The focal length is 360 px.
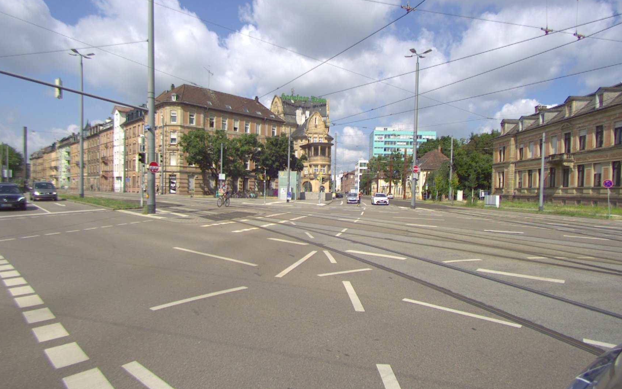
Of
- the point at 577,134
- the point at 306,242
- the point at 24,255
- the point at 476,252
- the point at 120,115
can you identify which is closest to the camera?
the point at 24,255

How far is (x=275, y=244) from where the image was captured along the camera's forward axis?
9837 mm

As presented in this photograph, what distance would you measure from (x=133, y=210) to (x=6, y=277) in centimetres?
1590

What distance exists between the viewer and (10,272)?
6.16 meters

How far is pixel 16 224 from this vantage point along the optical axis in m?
13.7

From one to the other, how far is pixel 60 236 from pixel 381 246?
9.63m

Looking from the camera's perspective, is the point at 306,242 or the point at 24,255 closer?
the point at 24,255

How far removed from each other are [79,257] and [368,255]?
6.47 metres

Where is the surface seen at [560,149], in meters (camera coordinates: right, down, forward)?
(32.68, -5.65, 48.92)

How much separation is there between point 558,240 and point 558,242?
0.70 meters

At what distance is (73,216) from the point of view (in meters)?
17.3

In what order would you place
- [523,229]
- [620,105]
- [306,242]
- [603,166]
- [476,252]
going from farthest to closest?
1. [603,166]
2. [620,105]
3. [523,229]
4. [306,242]
5. [476,252]

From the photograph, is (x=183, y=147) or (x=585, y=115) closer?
(x=585, y=115)

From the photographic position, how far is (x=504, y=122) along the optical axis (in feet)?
204

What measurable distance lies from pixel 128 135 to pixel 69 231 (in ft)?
236

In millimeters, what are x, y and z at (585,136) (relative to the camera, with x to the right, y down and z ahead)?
(33037, -6718, 45197)

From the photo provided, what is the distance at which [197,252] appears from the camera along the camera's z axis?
8.37 metres

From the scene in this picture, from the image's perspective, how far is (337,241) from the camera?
10.9 metres

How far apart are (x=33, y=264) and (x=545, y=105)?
224ft

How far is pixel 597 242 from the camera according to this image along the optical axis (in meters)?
12.3

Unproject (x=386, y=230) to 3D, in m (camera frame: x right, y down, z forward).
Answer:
(2.99, 1.37, 14.47)

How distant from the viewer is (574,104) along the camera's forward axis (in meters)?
47.4

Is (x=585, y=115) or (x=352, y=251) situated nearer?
(x=352, y=251)
